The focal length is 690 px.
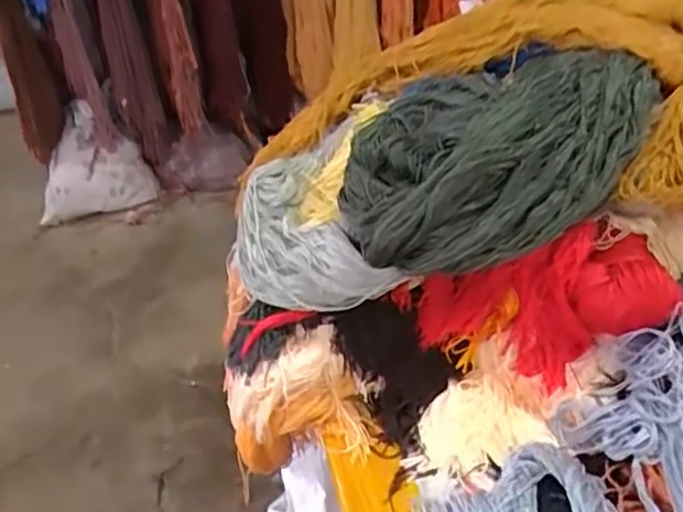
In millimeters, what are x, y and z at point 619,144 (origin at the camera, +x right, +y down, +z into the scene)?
(212, -85, 527)

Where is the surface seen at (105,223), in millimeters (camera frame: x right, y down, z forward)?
(-827, -114, 2423)

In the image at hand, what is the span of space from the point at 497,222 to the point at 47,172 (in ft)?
7.671

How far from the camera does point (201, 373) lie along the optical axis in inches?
67.25

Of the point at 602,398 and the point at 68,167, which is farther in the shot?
the point at 68,167

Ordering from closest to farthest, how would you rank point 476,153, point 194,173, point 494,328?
point 476,153
point 494,328
point 194,173

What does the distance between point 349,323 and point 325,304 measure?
0.034 m

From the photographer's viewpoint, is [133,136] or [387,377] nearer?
[387,377]

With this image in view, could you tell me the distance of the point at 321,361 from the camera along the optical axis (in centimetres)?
57.7

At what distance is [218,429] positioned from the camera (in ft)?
4.914

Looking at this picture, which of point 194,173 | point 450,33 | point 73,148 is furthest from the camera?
point 194,173

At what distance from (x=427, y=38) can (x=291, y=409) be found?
36.8 cm

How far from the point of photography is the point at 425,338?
1.893 ft

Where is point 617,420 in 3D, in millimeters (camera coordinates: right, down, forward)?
(218, 130, 546)

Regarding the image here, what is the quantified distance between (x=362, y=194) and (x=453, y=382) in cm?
18.2

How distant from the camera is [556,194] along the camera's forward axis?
51.3 centimetres

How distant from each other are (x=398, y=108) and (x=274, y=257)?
159 mm

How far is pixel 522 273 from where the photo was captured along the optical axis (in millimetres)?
534

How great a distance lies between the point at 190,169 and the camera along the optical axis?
103.34 inches

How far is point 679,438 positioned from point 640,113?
0.809ft

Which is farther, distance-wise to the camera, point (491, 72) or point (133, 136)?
point (133, 136)

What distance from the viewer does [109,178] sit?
2.266 m

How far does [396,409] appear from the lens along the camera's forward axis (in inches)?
23.66
